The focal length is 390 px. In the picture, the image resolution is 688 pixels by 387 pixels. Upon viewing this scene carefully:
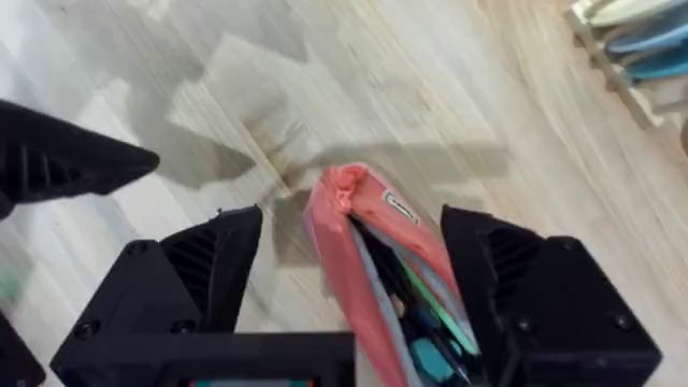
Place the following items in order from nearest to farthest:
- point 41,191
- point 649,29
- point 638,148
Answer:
point 41,191, point 649,29, point 638,148

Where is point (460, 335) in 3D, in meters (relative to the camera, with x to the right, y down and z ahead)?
(0.093, 0.124, 0.328)

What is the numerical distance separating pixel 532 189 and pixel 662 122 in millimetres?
130

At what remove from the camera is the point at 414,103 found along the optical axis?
35.3cm

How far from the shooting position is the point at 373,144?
0.36m

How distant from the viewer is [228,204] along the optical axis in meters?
0.36

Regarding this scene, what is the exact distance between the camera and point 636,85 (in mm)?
331

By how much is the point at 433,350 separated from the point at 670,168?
268 millimetres

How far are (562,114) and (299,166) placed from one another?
241mm

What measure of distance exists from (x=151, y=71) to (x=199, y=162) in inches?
3.66

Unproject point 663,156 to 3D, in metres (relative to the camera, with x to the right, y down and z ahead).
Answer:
(0.283, -0.028, 0.353)

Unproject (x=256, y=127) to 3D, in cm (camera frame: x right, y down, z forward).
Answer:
(-8.4, -5.5, 35.6)

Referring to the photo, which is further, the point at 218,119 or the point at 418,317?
the point at 218,119

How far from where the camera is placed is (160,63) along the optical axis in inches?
13.97

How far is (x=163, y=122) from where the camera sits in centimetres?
35.7

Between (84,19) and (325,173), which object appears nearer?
(325,173)

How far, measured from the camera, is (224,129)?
357 millimetres

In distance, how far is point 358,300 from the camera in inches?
11.07

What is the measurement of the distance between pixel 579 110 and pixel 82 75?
1.476 feet

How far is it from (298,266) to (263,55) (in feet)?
0.64

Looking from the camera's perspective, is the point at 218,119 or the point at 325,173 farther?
the point at 218,119

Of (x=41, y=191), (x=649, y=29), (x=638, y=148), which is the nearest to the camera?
(x=41, y=191)

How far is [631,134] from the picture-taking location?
35.2 cm
